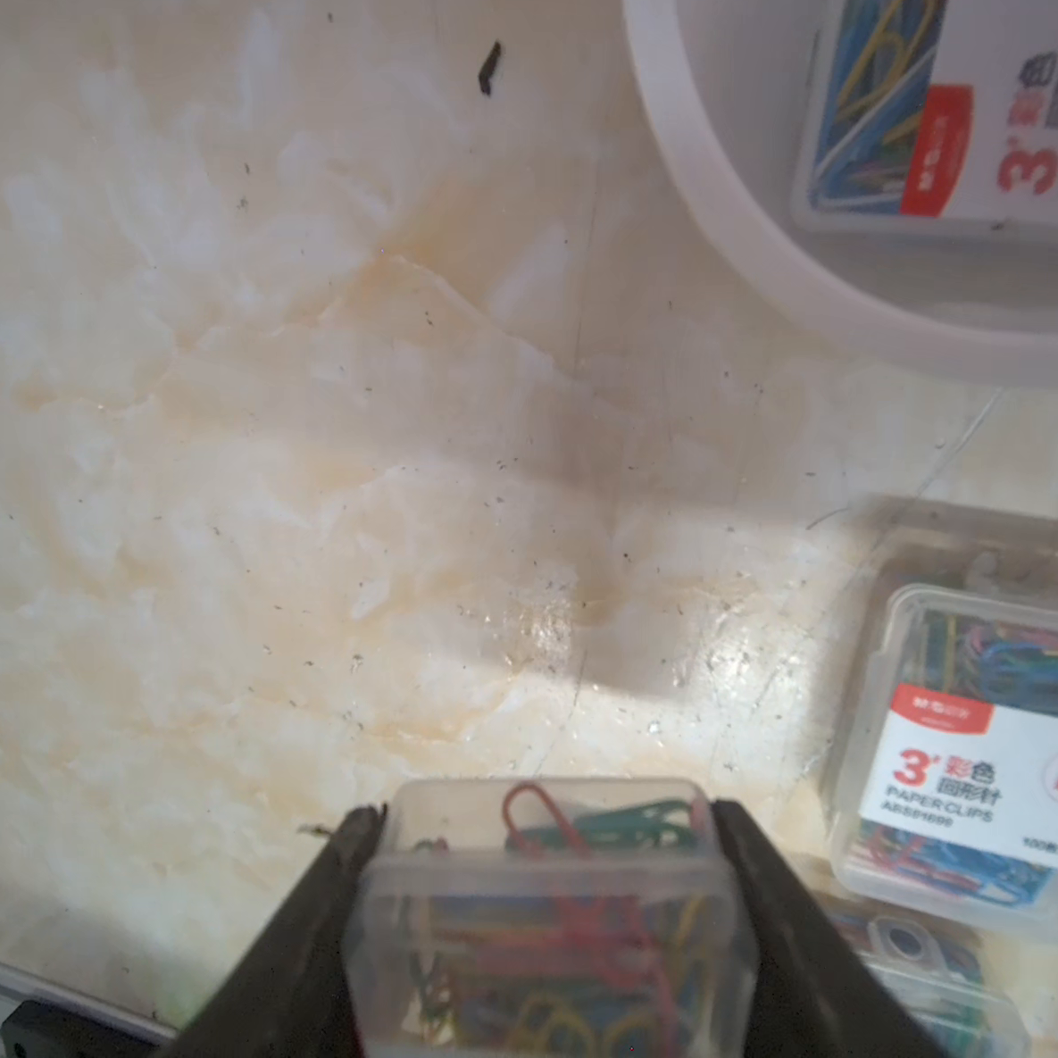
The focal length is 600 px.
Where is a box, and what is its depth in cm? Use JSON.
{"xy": [1019, 703], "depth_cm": 12.0}
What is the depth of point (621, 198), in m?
0.136
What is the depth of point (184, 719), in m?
0.209
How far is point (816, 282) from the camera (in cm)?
7.3
